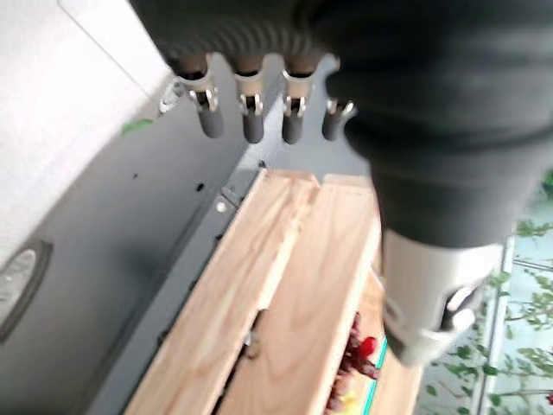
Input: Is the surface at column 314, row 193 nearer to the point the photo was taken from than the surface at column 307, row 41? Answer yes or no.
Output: No.
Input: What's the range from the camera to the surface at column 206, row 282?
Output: 21.7 centimetres.
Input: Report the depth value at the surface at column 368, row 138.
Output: 6.2 centimetres.
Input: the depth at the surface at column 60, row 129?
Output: 52.7 centimetres.
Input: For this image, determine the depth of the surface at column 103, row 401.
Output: 18.4 centimetres.
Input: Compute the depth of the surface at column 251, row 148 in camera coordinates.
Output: 28.2 centimetres.
